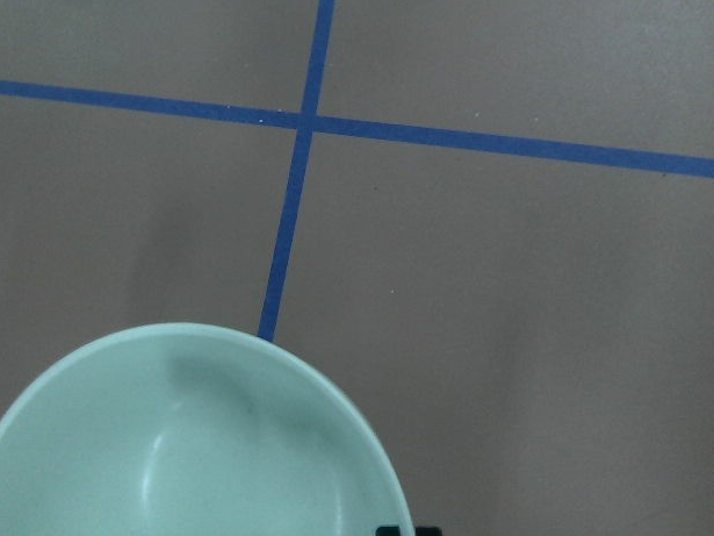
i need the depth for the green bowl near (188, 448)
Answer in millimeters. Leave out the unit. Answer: 187
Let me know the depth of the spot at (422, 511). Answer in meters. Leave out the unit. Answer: 0.288
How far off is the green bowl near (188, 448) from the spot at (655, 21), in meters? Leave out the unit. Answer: 0.313
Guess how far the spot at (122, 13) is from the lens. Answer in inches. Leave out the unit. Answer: 13.9
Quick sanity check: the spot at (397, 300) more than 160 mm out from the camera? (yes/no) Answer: Yes
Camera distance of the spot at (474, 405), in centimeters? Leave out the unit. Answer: 28.8
